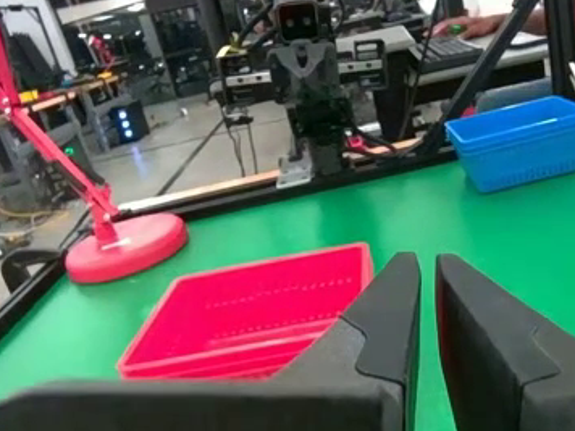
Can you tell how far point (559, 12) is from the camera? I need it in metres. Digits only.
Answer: 0.678
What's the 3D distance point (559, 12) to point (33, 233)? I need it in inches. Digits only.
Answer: 155.3
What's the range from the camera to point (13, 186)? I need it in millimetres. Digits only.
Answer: 4248
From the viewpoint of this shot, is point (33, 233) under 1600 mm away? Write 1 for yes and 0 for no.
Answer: 0
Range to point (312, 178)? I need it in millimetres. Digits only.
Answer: 781
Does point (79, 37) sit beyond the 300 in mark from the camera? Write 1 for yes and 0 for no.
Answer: 0
